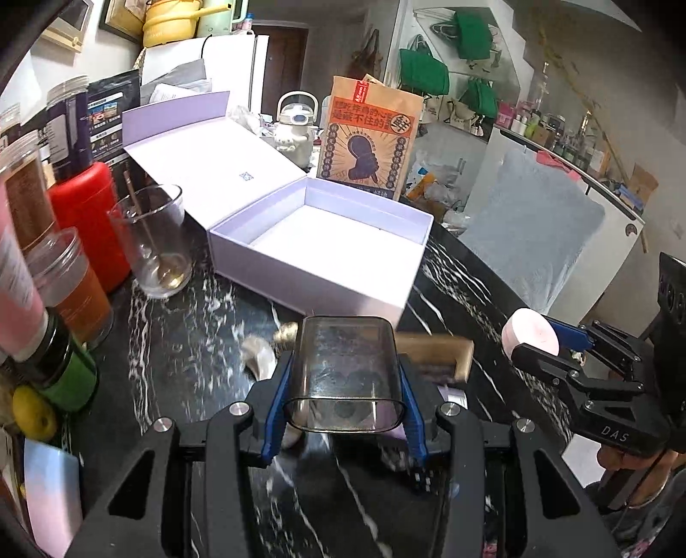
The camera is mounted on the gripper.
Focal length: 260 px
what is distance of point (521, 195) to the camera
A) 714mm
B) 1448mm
A
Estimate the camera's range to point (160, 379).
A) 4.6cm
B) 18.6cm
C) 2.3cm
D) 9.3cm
B
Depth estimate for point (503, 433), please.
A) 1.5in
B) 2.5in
B
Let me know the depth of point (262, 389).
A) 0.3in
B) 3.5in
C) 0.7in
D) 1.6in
B
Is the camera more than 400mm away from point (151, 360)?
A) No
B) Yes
A
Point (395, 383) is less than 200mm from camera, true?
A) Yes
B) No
A
